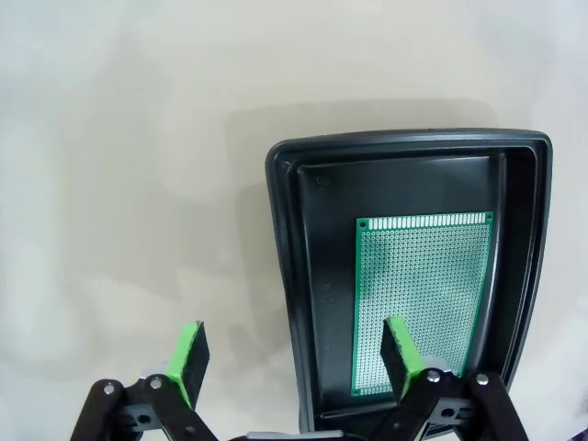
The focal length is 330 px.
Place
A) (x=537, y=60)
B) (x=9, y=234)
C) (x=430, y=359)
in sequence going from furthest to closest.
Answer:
(x=9, y=234)
(x=537, y=60)
(x=430, y=359)

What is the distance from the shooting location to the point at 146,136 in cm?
15.0

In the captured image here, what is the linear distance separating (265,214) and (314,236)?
0.088ft

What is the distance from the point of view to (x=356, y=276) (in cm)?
17.1

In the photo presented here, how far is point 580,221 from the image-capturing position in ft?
0.545

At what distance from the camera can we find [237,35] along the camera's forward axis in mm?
137

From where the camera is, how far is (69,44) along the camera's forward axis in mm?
132

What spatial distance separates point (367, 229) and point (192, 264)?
0.093 metres

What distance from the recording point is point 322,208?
0.526 ft

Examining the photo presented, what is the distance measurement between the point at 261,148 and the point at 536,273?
158mm

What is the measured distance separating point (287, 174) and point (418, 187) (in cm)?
7.2

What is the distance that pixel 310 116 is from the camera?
14.9 centimetres

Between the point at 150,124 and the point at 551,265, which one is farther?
the point at 551,265

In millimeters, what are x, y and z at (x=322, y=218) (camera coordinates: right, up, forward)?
(14, 3, 162)

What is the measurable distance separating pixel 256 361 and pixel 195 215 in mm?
96

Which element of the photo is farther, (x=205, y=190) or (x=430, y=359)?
(x=205, y=190)

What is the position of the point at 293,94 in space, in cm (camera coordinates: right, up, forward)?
(0.0, 6.1, 14.6)

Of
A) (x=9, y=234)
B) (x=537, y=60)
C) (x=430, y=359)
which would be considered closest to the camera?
(x=430, y=359)

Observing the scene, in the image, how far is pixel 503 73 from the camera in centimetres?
14.1

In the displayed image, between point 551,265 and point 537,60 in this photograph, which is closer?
point 537,60

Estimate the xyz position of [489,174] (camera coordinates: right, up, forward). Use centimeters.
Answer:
(10.5, 2.7, 15.6)

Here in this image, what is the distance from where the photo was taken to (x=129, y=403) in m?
0.086

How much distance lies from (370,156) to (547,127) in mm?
118
